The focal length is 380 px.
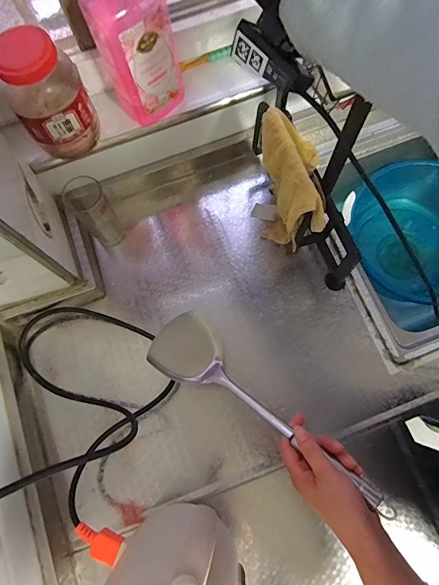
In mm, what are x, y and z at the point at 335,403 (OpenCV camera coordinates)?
(260, 250, 856)

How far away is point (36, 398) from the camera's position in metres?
0.632

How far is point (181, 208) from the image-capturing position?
0.967m

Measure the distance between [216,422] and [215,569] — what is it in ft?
1.487

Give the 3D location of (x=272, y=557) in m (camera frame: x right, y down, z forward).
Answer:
(0.076, 0.385, 0.552)

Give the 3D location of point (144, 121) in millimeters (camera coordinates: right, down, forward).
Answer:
(-117, -270, 599)

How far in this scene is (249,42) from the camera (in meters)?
0.304

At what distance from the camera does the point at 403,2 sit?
0.197 m

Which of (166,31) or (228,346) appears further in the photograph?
(228,346)

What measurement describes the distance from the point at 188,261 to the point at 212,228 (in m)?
0.104

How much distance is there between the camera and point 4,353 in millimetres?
608

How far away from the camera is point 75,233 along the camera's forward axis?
2.128 feet

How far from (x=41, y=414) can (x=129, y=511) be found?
8.22 inches

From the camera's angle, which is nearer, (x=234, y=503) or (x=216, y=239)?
(x=234, y=503)

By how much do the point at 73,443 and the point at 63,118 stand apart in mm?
502

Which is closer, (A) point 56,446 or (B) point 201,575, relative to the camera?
(B) point 201,575

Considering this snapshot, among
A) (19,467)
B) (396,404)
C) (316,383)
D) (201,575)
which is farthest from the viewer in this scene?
(316,383)

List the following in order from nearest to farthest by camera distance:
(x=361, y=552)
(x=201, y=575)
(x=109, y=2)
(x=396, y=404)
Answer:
(x=201, y=575), (x=361, y=552), (x=109, y=2), (x=396, y=404)

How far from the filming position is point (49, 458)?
1.971 ft

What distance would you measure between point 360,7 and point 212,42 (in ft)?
1.760

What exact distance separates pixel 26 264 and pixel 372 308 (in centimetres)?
54.1

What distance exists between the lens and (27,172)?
0.586m

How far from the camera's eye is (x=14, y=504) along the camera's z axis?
51.9 centimetres
